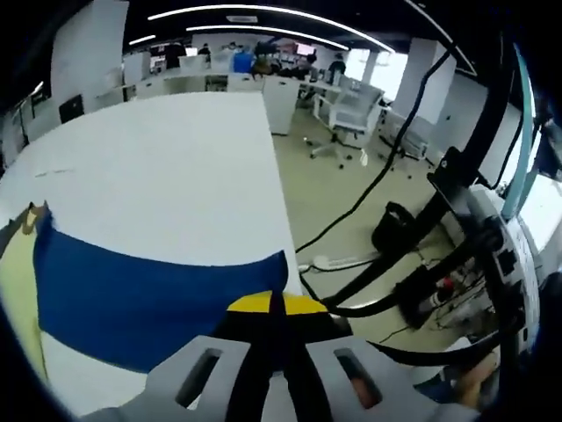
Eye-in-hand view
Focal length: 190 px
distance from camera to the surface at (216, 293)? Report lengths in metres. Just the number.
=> 0.135
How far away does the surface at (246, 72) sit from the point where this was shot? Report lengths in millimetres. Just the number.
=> 1654
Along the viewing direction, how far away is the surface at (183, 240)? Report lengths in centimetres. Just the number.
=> 17.1
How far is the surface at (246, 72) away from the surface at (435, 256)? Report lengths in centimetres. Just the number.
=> 272.0
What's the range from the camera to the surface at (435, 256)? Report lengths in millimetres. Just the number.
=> 1236
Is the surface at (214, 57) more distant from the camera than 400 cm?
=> no
